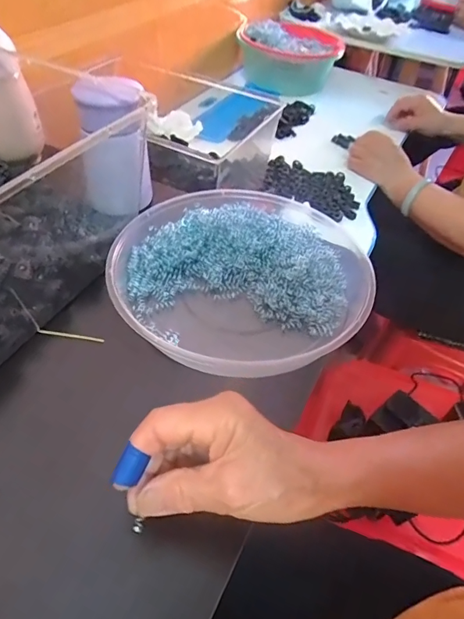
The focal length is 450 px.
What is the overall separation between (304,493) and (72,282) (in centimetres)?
26.7

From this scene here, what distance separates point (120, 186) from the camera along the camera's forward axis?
0.464m

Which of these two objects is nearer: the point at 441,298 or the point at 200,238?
the point at 200,238

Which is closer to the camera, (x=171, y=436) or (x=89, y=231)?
(x=171, y=436)

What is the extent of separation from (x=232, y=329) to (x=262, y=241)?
10.8 centimetres

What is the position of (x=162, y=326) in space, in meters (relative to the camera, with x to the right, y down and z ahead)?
(-0.061, 0.015, 0.390)

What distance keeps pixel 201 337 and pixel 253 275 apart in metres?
0.091

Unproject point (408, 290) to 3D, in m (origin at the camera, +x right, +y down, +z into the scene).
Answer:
(0.291, -0.031, 0.735)

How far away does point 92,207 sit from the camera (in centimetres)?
47.8

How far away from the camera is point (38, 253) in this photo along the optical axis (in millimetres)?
399

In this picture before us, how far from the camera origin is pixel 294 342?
39.1cm

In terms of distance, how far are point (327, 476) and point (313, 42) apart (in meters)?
1.073

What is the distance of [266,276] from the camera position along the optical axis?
429mm

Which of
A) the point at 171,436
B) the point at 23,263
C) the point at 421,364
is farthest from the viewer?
the point at 421,364

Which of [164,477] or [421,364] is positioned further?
[421,364]

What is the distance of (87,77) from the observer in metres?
0.399

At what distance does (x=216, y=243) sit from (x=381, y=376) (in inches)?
16.40

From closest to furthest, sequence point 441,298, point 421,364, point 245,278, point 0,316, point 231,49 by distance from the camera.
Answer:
point 0,316 < point 245,278 < point 441,298 < point 421,364 < point 231,49

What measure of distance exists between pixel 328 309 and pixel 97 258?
0.725ft

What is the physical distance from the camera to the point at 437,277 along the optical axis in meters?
0.705

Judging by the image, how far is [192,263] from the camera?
437 mm

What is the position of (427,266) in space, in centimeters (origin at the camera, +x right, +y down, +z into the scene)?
(31.0, -6.9, 70.6)

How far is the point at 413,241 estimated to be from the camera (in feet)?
2.299
